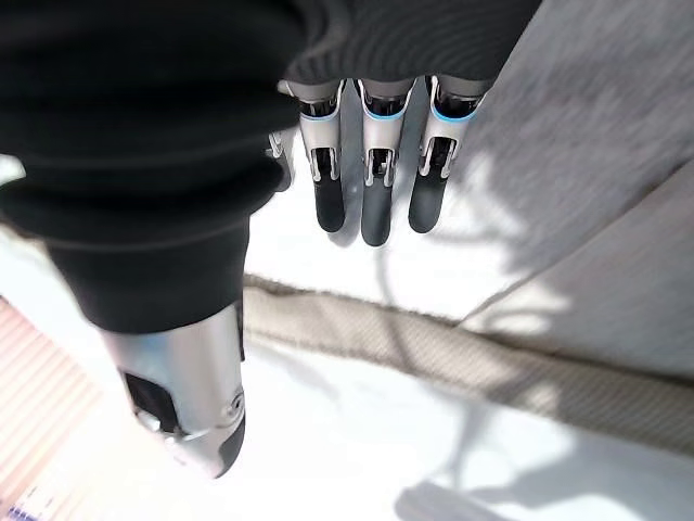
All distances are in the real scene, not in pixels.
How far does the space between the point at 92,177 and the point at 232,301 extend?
0.109ft

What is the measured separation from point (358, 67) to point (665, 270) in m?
0.153

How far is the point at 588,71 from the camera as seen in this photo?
0.118 meters

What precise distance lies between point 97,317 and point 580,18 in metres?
0.163

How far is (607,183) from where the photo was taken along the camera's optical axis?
0.133 m

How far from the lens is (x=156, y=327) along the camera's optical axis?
65 mm

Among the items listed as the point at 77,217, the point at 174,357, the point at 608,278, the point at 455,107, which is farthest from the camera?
the point at 608,278

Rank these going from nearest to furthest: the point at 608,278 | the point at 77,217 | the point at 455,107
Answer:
the point at 77,217, the point at 455,107, the point at 608,278

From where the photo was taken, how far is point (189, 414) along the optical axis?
0.080 m

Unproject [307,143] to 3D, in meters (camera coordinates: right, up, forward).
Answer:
(-0.009, 0.052, 0.135)

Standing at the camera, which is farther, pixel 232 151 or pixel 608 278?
pixel 608 278

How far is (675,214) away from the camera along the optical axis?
0.128 m

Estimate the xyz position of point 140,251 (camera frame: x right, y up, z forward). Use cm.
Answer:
(-3.0, 0.4, 5.5)

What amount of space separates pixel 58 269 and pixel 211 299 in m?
0.026

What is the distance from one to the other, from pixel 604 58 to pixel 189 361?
0.518ft

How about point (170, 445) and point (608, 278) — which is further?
point (608, 278)

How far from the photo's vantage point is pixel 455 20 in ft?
0.204

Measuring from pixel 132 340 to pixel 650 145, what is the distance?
0.564 ft

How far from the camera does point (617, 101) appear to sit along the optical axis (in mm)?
119

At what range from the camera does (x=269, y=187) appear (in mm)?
63

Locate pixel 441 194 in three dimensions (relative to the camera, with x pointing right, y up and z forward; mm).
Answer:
(44, 32, 137)

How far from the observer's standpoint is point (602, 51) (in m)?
0.114

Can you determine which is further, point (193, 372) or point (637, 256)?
point (637, 256)
